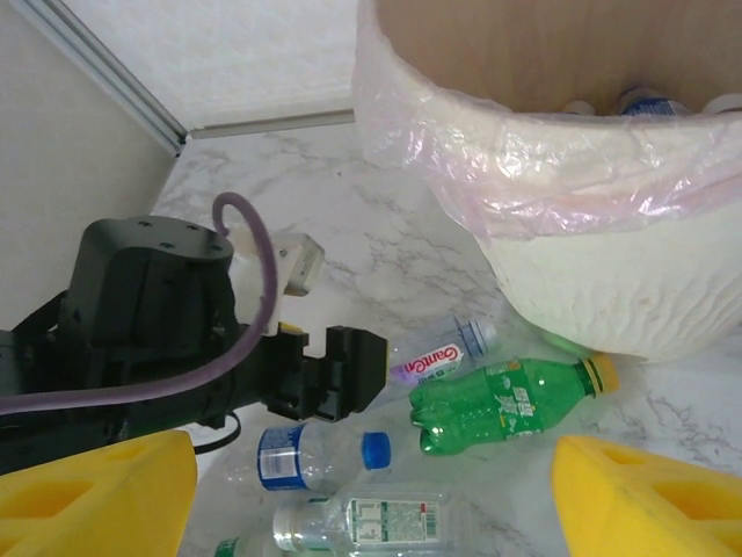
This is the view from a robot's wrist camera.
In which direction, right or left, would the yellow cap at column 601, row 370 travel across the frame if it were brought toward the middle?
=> left
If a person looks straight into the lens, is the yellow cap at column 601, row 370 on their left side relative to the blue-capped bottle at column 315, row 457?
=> yes
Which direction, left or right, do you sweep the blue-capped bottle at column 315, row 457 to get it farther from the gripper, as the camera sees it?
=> left
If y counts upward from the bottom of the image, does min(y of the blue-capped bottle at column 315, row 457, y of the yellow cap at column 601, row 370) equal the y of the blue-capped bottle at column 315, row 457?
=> yes
